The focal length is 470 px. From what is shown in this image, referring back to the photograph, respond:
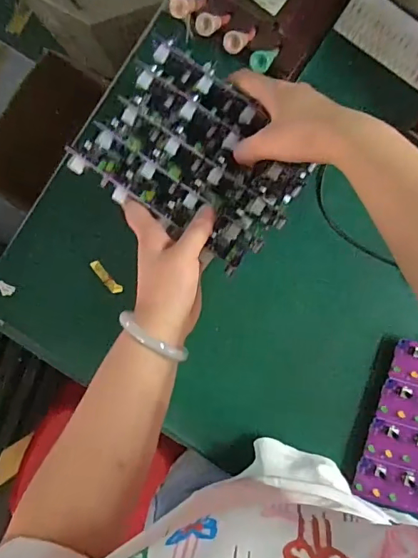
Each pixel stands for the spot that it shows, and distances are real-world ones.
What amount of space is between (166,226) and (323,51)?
31.8 centimetres

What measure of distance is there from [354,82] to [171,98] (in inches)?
9.99

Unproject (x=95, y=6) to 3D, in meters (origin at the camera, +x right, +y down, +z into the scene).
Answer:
(-0.176, -0.420, 0.734)

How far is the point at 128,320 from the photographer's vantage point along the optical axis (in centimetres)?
38.5

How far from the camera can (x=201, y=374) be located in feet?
1.935

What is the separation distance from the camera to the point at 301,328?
1.893 feet

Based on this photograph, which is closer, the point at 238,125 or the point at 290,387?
the point at 238,125

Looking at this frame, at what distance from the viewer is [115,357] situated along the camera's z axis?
1.248 ft

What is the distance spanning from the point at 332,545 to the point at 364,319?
1.062 feet

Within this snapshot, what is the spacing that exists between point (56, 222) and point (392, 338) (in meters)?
0.411

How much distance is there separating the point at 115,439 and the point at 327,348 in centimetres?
29.7

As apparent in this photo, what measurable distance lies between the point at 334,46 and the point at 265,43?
0.114m

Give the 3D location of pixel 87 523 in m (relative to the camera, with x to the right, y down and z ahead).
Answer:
(-0.087, 0.175, 0.336)

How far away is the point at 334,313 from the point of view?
1.841ft

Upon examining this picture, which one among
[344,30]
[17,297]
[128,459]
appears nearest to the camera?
[128,459]

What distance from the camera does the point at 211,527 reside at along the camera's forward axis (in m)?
0.272

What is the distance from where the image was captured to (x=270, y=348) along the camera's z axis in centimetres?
58.6

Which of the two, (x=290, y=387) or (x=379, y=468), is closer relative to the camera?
(x=379, y=468)

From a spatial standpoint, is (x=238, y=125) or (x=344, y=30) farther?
(x=344, y=30)

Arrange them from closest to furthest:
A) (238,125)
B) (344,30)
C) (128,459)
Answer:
(128,459) < (238,125) < (344,30)

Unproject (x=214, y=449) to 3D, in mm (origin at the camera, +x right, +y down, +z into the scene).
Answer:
(7, 212, 579)

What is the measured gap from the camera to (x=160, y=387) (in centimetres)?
38.7

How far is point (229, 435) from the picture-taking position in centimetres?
58.2
